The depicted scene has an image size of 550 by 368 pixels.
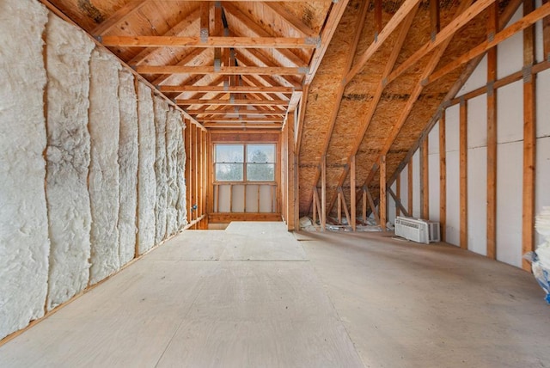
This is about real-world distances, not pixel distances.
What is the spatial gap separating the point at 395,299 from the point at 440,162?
278 centimetres

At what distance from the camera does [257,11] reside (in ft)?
8.52

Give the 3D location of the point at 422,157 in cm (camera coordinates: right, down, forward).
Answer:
(276, -49, 402)

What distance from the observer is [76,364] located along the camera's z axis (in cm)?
126

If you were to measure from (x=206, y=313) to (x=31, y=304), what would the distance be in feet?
4.13

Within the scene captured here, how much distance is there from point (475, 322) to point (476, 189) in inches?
87.6

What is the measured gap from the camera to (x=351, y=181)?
14.4 feet

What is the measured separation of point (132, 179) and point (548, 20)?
197 inches

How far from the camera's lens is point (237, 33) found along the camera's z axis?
3.26m

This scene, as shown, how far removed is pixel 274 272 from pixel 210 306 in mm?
840

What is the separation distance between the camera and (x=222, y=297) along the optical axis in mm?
1922

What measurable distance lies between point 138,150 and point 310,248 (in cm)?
283

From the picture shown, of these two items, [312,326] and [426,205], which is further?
[426,205]

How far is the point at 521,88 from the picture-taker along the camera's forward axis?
97.8 inches

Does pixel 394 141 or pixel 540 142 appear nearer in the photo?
pixel 540 142

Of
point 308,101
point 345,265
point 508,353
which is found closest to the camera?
point 508,353

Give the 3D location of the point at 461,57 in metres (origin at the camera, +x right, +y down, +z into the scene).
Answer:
(2.30, -1.57, 2.65)

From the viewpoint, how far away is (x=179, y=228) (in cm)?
419

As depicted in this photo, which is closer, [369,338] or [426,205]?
[369,338]

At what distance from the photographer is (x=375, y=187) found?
4.89 m

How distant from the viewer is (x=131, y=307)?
1794mm

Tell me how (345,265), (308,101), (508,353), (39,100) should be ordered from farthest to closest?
(308,101) > (345,265) > (39,100) > (508,353)

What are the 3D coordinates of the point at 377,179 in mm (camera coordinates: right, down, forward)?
(2272, -105, 4738)
